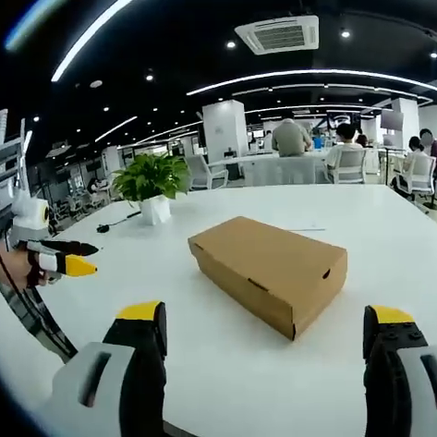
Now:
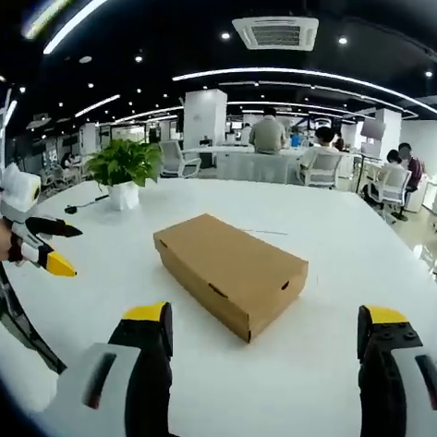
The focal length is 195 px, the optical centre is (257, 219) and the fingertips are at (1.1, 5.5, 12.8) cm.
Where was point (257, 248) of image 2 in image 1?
[293, 241]
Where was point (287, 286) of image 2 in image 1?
[329, 275]
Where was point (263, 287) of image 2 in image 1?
[304, 277]
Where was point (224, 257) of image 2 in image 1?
[261, 252]
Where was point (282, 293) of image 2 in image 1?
[324, 282]
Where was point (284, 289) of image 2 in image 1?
[325, 278]
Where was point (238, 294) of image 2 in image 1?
[279, 286]
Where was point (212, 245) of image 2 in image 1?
[248, 243]
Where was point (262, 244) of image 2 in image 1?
[298, 237]
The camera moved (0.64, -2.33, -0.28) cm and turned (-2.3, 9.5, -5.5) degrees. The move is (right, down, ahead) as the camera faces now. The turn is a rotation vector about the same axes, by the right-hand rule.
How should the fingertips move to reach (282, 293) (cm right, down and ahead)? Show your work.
In image 1: (324, 282)
Lens distortion: too large to triangulate
Depth by eye ≈ 28.1 cm
Right of the camera ≈ 3.7 cm
Down from the camera ≈ 11.2 cm
Offset = (right, down, depth) - fingertips = (3.7, 11.2, 28.1) - (1.1, 5.5, 12.8) = (2.6, 5.7, 15.3) cm
Would the fingertips close on that exact spot? no
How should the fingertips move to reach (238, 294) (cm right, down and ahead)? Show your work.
In image 1: (279, 286)
Lens distortion: small
Without the rotation = (279, 286) rotated by (2.3, -9.5, 5.5) degrees = (240, 277)
Parallax in y = 277 - 294 = -17 px
Pixels from centre = 277 - 219 = 58 px
Depth = (focal length * move down - pixels from centre * move ahead) / parallax = (195 * (-2.33) - 58 * (-0.28)) / (-17) = (-454.35 - (-16.24)) / (-17) = -438.11 / (-17) = 25.8 cm
Right of the camera ≈ -2.7 cm
Down from the camera ≈ 10.4 cm
Offset = (right, down, depth) - fingertips = (-2.7, 10.4, 25.8) - (1.1, 5.5, 12.8) = (-3.8, 4.9, 13.0) cm
Would the fingertips close on that exact spot? no
